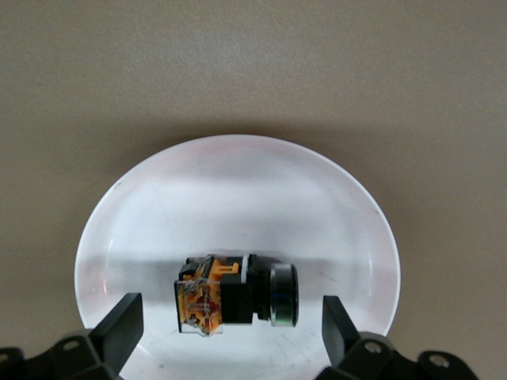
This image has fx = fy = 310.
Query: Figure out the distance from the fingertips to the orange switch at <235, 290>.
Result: 0.007 m
